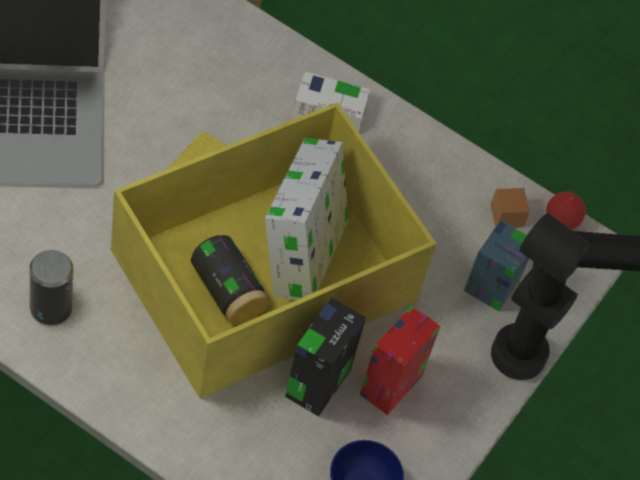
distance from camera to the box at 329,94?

3.05 m.

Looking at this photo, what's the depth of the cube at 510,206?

2.98 m.

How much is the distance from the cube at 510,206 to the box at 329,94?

0.36 m.

